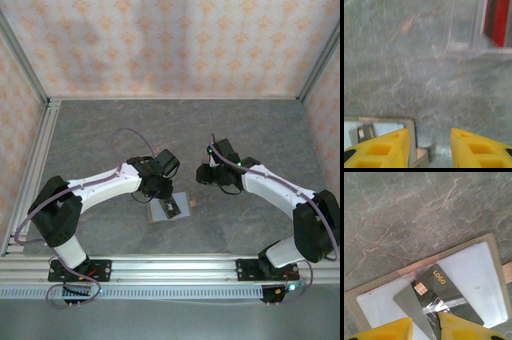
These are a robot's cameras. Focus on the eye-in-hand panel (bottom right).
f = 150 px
How far forward, along the gripper's axis, is the dark grey credit card seen at 447,296 from the tips of the jaws? (Unit: cm)
5.4

Determine whether the card holder seen at 475,275 is positioned to the right of the gripper in the frame.
Yes

How far is the card holder seen at 475,275 from me, looking through this camera? (Unit: cm)
15.8

